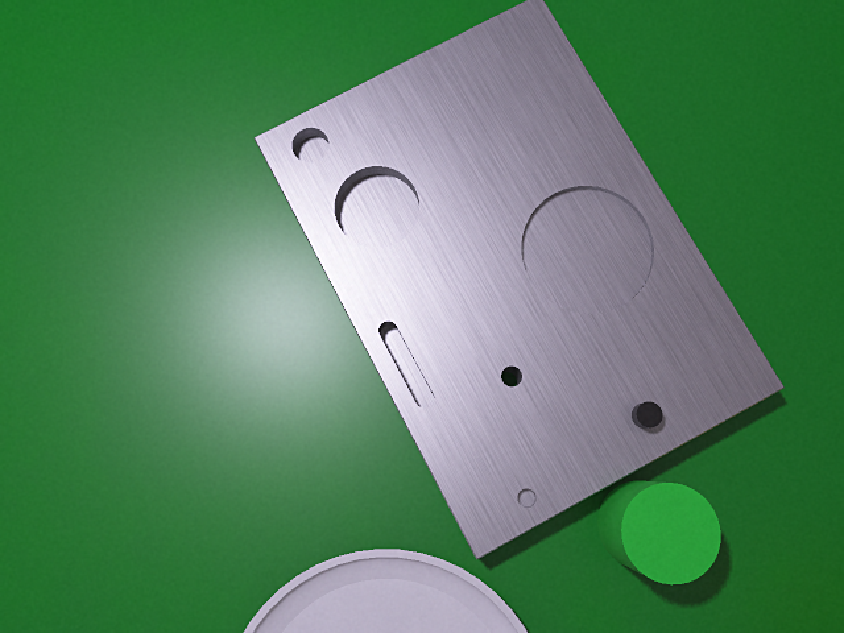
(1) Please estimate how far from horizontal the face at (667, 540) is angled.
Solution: 0 degrees
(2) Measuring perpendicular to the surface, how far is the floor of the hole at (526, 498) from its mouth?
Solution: 0.4 cm
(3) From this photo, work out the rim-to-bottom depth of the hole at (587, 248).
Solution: 0.4 cm
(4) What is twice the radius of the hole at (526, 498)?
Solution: 0.7 cm
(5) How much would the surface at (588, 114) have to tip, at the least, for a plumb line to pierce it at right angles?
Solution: 0 degrees
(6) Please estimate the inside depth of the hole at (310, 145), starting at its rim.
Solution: 1.0 cm
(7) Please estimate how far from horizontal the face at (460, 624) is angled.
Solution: 0 degrees
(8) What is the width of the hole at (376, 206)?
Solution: 3.6 cm
